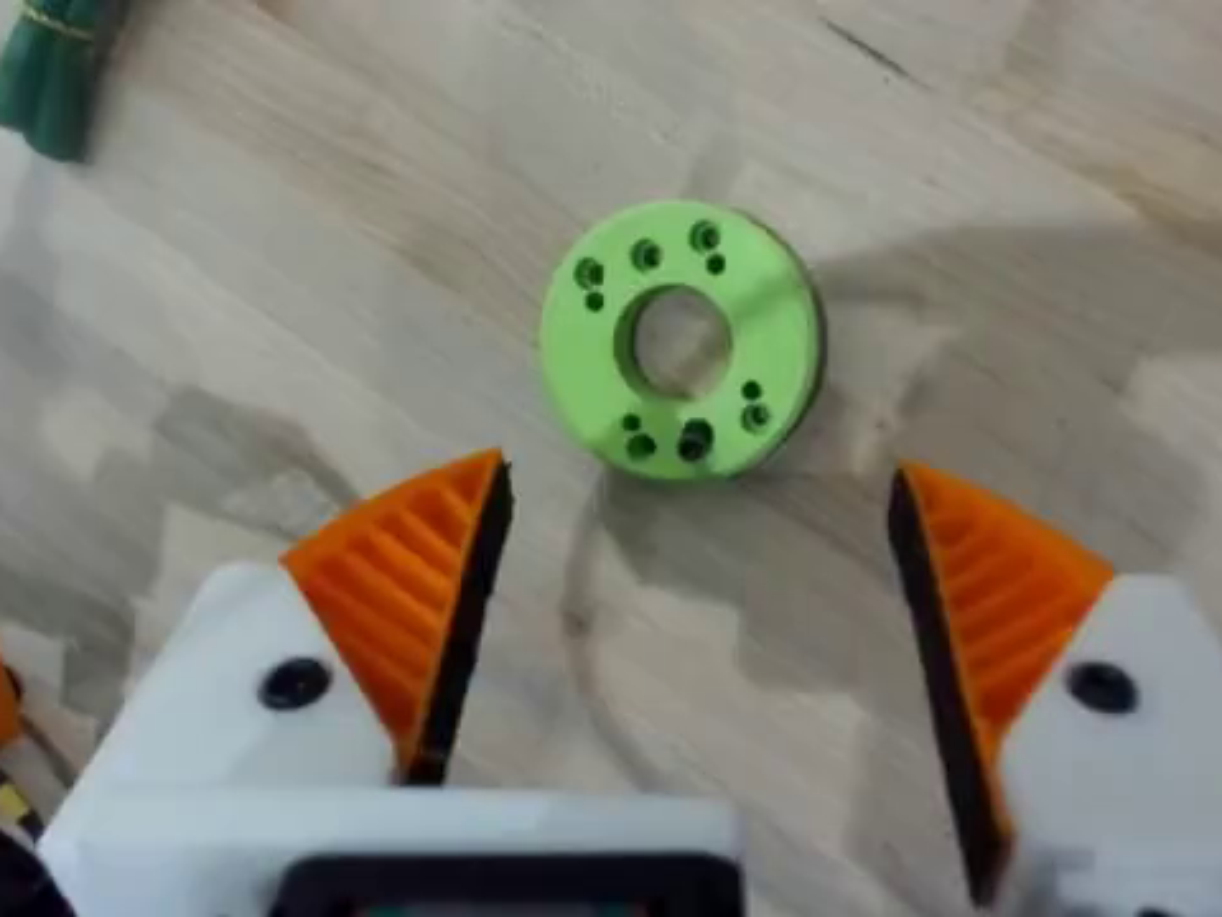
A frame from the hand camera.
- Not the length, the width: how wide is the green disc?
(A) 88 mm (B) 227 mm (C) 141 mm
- A
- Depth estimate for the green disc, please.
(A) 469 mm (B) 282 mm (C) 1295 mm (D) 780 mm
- B
